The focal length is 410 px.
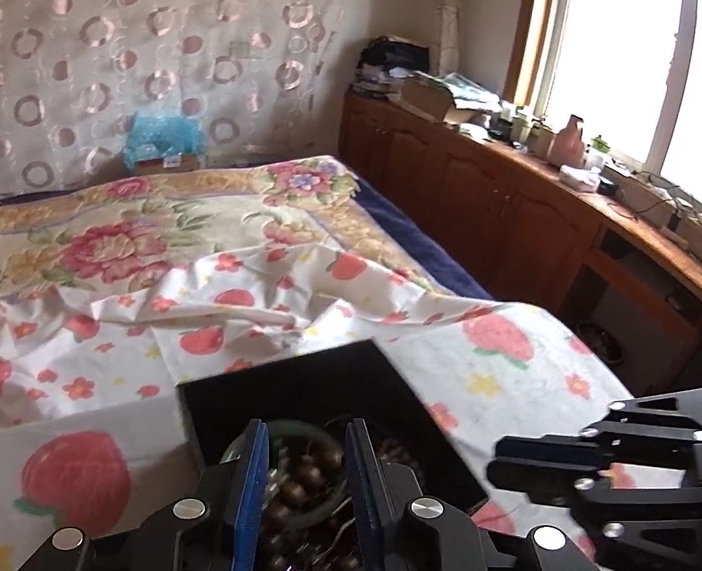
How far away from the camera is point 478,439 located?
27.7cm

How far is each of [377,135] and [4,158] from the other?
71.38 inches

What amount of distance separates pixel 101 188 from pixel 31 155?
0.772 metres

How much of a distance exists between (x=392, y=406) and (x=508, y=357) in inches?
6.83

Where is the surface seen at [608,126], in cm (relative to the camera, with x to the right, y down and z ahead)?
(116.6, -74.0, 145.9)

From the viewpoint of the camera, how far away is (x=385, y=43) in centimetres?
183.4

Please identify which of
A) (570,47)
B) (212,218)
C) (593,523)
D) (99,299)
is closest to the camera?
(593,523)

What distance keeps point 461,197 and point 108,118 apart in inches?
62.92

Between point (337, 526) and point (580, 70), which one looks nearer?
point (337, 526)

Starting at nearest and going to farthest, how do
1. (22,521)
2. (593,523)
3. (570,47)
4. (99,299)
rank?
(593,523) < (22,521) < (99,299) < (570,47)

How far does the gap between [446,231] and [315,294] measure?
3.454ft

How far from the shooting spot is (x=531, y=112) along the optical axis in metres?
1.677

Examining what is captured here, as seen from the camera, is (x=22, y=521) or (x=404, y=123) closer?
(x=22, y=521)

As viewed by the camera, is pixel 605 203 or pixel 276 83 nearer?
pixel 605 203

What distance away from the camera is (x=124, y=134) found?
1.598m

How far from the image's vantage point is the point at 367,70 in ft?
6.501

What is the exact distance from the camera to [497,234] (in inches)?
58.59

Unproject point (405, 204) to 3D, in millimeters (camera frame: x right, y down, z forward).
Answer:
(261, -386, 1896)

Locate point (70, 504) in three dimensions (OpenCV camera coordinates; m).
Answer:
(-0.163, 0.126, 0.170)

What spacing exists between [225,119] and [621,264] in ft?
5.896

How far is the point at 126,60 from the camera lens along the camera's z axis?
140.8cm

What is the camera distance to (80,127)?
1437 mm

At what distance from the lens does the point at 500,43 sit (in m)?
1.654
